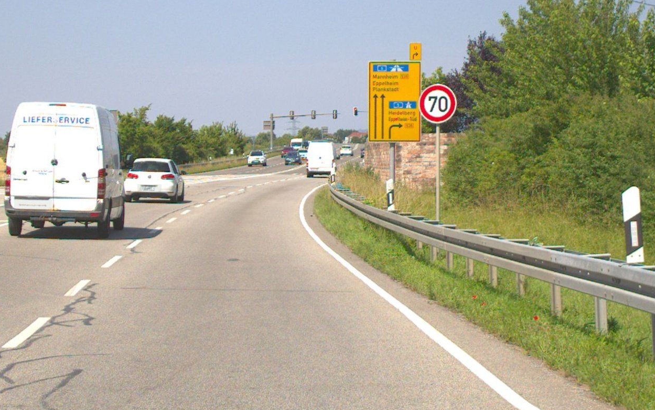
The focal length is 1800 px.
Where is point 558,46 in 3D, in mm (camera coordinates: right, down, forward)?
(6169, -4196, 48063)

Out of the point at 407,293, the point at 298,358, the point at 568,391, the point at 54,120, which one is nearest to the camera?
the point at 568,391

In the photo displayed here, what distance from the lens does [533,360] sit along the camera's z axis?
1417cm

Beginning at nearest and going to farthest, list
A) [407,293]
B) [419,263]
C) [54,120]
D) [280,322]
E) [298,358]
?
[298,358] < [280,322] < [407,293] < [419,263] < [54,120]

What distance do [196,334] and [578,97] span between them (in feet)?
85.2

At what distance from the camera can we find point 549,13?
57093 millimetres

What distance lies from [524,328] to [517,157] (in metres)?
31.6

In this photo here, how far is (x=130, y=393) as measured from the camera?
1178 cm

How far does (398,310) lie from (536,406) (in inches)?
298

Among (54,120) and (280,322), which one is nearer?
(280,322)

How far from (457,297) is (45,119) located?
15248mm

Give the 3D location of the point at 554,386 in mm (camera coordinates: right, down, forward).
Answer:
(1569, 1246, 12491)

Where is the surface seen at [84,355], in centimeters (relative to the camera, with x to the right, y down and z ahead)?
(-189, 116, 1400)

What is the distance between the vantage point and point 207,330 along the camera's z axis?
1635cm

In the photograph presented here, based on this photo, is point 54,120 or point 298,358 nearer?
point 298,358

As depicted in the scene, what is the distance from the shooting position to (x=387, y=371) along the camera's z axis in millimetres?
13191

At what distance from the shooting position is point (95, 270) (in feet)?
81.8

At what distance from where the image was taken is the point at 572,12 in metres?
48.4

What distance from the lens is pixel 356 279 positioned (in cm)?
2450

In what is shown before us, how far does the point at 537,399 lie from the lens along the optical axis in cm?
1177

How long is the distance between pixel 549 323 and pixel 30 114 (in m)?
18.8

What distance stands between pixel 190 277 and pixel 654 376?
13.1m

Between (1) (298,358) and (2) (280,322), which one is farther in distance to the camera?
(2) (280,322)
